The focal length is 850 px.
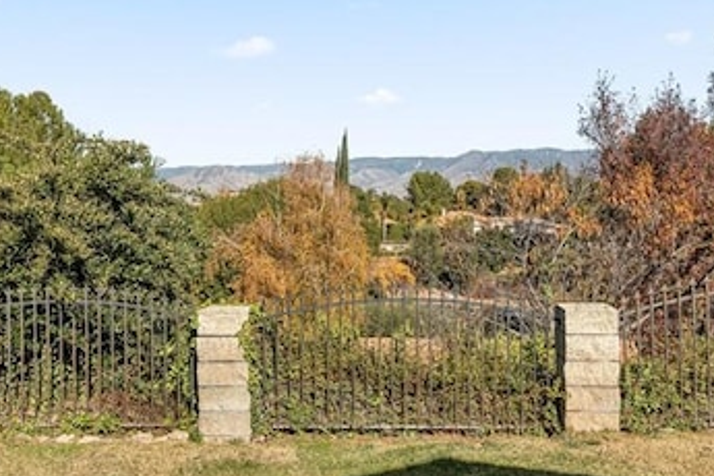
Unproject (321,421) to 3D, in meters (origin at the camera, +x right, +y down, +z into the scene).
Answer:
(-0.36, 1.85, 8.77)

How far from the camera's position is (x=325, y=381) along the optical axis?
8847 mm

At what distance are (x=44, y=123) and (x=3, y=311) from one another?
1488 centimetres

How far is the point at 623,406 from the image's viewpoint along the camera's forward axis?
28.6 feet

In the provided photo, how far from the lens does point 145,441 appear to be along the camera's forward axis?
8619mm

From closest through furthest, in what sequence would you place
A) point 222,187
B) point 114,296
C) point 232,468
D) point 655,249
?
point 232,468 < point 114,296 < point 655,249 < point 222,187

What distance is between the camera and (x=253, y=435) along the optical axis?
8.65 meters

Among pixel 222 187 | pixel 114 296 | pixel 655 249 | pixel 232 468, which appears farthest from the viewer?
pixel 222 187

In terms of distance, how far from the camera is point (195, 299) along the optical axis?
11558 millimetres

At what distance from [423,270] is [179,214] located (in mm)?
14437

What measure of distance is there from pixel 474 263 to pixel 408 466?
10.1 meters

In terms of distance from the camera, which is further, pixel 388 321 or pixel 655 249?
pixel 655 249

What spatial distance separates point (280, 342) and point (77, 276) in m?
3.04

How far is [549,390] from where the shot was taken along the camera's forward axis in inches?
343

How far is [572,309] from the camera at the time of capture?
8.44m

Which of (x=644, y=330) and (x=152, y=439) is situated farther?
(x=644, y=330)

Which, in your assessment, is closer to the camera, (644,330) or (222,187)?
(644,330)

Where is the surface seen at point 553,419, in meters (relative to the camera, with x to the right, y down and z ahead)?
(1.97, 1.81, 8.68)

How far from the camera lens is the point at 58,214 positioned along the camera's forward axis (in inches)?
397

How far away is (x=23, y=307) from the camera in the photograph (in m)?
9.33

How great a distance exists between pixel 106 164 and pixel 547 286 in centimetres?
743

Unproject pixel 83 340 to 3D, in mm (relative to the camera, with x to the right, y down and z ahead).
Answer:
(-3023, 1128, 9501)

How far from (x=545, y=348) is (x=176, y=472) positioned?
3.93m
